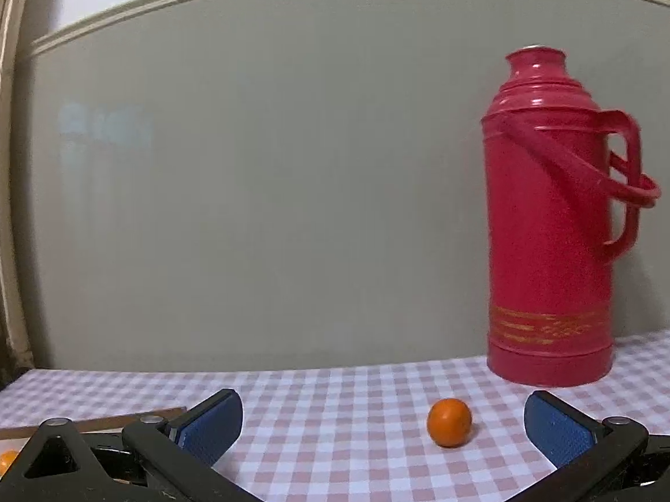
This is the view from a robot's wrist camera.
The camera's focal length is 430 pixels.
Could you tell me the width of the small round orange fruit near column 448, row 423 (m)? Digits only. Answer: 0.038
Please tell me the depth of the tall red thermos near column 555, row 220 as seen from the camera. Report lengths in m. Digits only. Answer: 0.392
